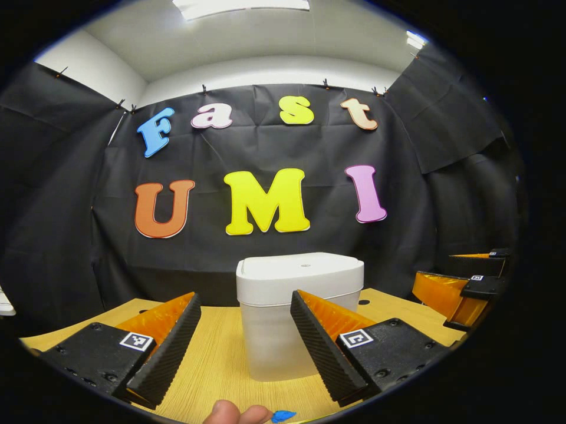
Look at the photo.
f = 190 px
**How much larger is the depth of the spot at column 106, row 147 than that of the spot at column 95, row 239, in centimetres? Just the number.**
8.3

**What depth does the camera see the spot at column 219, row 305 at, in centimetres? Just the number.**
67.2

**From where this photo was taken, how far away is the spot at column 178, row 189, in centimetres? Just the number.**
72.5

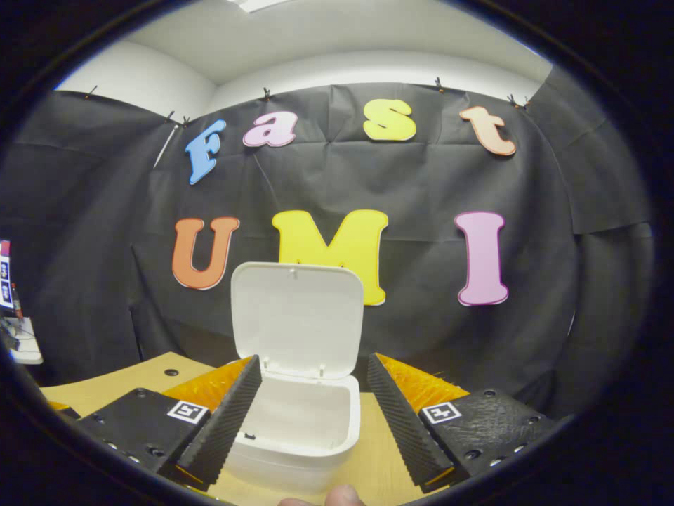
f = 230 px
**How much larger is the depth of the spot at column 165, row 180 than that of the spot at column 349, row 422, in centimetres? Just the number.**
59.6

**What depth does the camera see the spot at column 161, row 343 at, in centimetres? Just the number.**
68.5

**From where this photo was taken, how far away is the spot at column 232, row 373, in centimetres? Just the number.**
10.8

